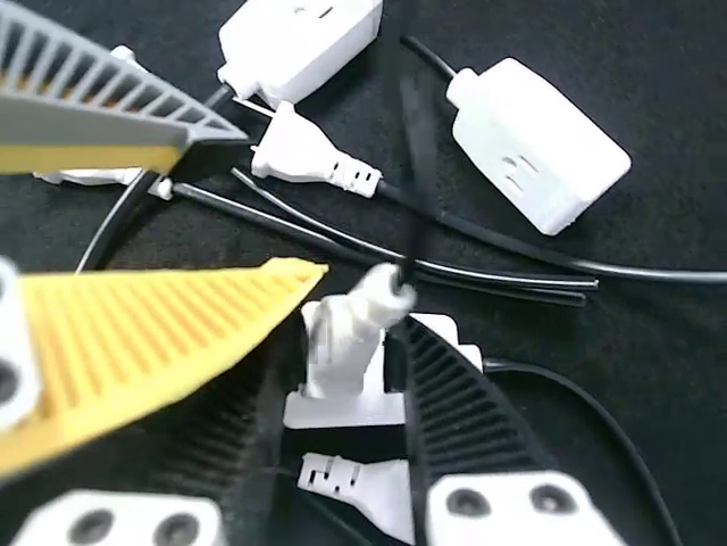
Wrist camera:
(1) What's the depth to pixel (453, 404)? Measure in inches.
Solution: approx. 3.8 inches
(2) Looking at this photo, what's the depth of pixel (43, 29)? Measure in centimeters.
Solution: approx. 8.3 centimeters
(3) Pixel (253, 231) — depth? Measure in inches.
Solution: approx. 6.3 inches
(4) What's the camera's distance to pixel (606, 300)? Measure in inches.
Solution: approx. 6.4 inches
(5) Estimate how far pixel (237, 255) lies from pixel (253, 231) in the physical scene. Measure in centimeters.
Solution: approx. 0.9 centimeters
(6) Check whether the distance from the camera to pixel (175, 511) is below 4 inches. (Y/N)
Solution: Y
